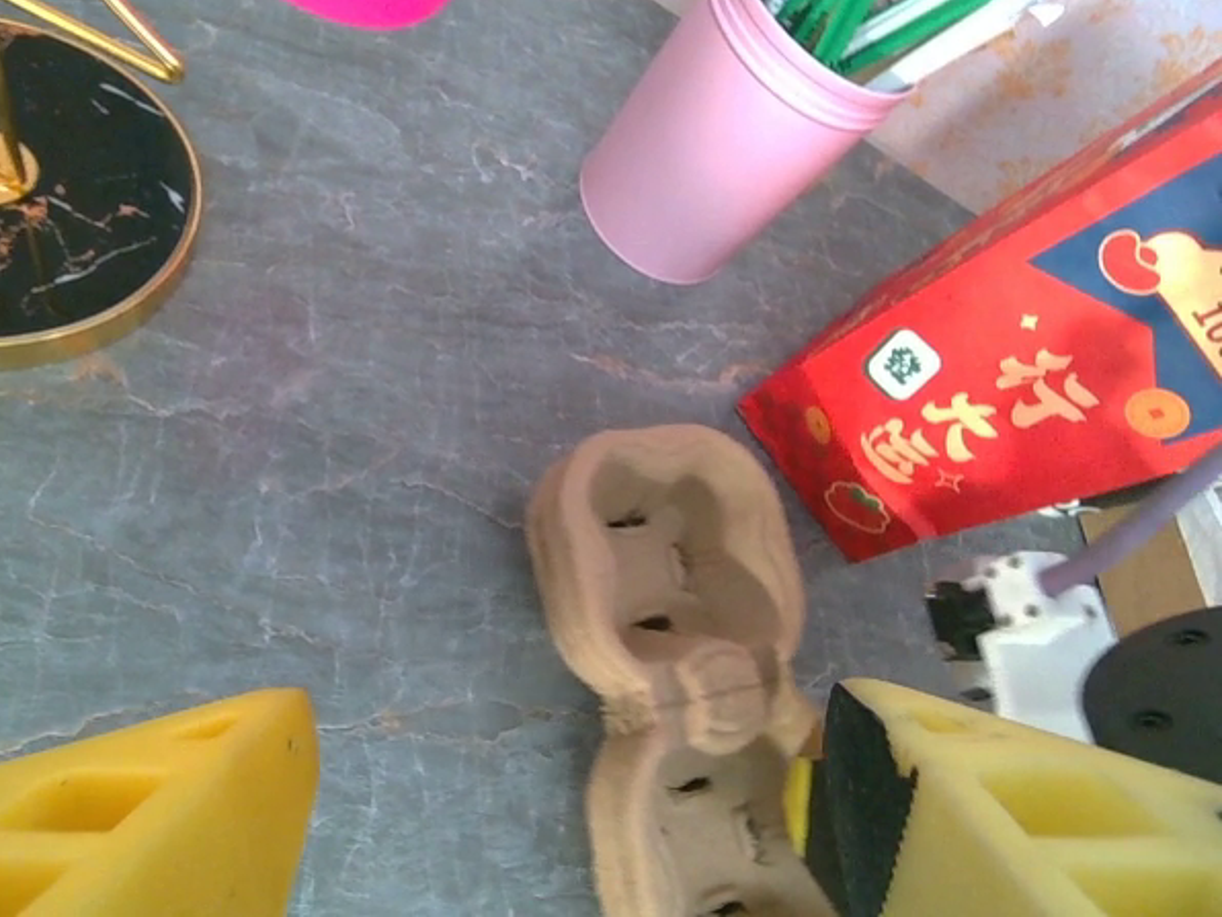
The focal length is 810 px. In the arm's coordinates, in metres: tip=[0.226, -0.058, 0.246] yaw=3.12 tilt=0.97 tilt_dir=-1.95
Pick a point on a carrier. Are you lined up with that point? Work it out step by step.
Carrier: at (669, 569)
Going straight down, the gripper lands at: (274, 776)
Offset right in the image ≈ 0.150 m
Offset up in the image ≈ 0.084 m
Image right, in the arm's axes = (cos(yaw), sin(yaw)) = (cos(3.12), sin(3.12)) = (-1.000, 0.022)
Image up, in the arm's axes = (-sin(yaw), cos(yaw)) = (-0.022, -1.000)
Move = offset right * image right + offset up * image up = 0.150 * (-1.000, 0.022) + 0.084 * (-0.022, -1.000) = (-0.152, -0.081) m
Target = tip + move = (0.226, -0.058) + (-0.152, -0.081) = (0.074, -0.139) m
Distance to move = sqrt((-0.152)^2 + (-0.081)^2) = 0.172 m
Lined up (within 0.02 m)? 0.172 >= 0.02, so no
